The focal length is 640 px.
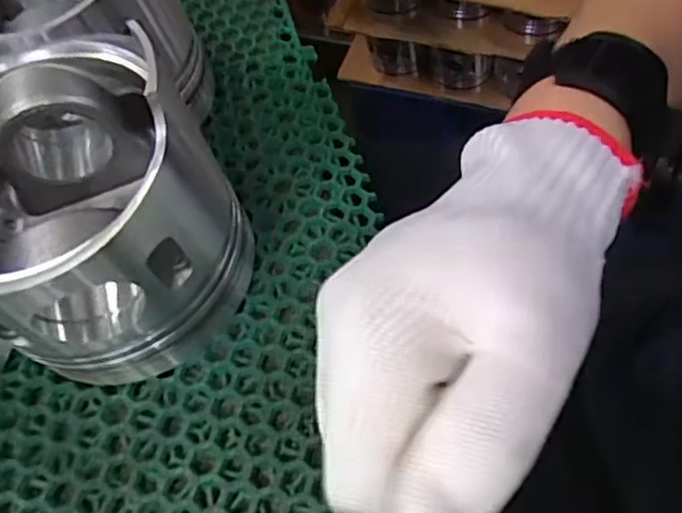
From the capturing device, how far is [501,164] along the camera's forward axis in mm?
189

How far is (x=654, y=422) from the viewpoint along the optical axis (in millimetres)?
307

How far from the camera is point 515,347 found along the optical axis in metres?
0.148

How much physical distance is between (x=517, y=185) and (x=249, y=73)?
0.213 metres

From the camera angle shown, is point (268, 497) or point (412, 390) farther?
point (268, 497)

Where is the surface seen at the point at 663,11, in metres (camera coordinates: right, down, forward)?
(0.152, -0.115, 0.277)

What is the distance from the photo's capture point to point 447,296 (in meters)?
0.157

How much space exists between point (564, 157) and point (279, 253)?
147mm

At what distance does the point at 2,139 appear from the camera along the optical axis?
0.253 meters

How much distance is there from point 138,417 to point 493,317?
0.175 metres

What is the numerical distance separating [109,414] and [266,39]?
0.210 m

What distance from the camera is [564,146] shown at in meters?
0.190

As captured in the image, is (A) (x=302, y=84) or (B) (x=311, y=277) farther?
(A) (x=302, y=84)

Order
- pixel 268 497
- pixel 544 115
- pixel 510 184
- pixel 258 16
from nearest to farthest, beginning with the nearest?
1. pixel 510 184
2. pixel 544 115
3. pixel 268 497
4. pixel 258 16

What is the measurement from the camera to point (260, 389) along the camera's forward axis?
0.271 m

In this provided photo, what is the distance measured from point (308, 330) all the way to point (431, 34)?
2.297 ft

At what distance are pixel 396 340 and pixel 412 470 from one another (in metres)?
0.029

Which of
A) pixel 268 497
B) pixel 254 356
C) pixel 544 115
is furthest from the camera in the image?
pixel 254 356

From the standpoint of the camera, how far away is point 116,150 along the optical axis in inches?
10.70

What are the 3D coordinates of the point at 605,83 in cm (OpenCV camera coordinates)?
(9.2, -6.0, 20.9)

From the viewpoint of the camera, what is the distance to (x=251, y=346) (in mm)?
280

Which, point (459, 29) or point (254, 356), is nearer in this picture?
point (254, 356)

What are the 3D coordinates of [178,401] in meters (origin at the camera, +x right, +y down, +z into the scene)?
(-0.063, 0.056, 0.276)
